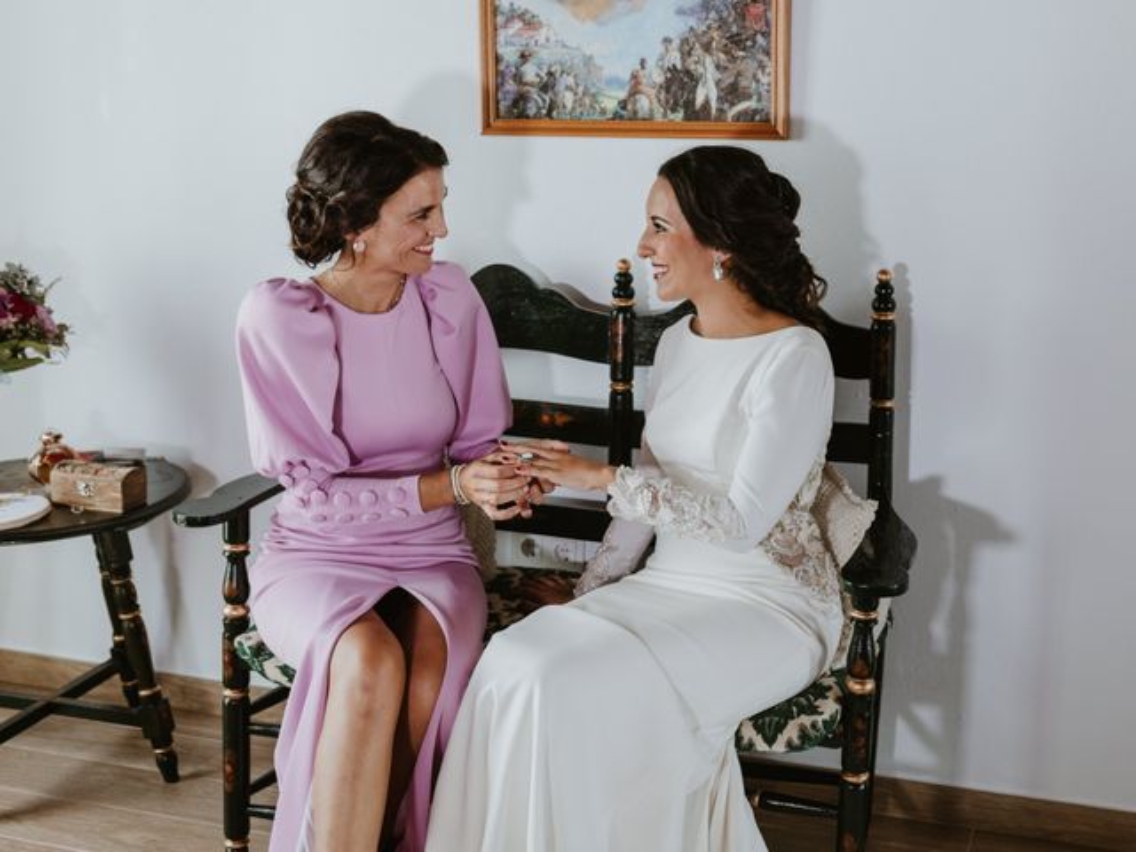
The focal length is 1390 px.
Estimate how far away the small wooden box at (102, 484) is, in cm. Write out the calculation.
Opposite edges: (46, 486), (147, 489)
Real size ≈ 21.6 cm
Size in the image = √((147 − 46)² + (489 − 486)²) = 101 px
Distance from the camera = focal length × real size / size in the image = 1390 × 21.6 / 101 = 297.3 cm
